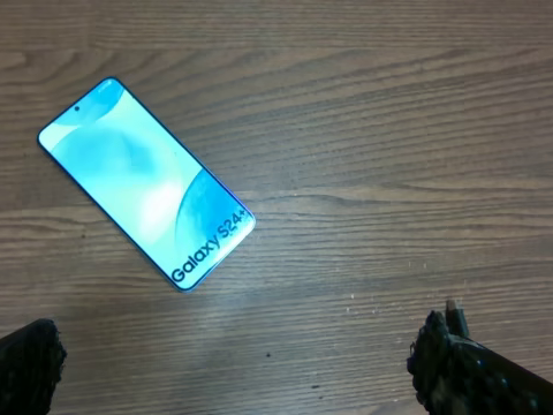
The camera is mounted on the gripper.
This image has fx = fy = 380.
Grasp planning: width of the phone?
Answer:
7.2 centimeters
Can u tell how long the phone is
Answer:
15.6 centimeters
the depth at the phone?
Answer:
26.7 centimeters
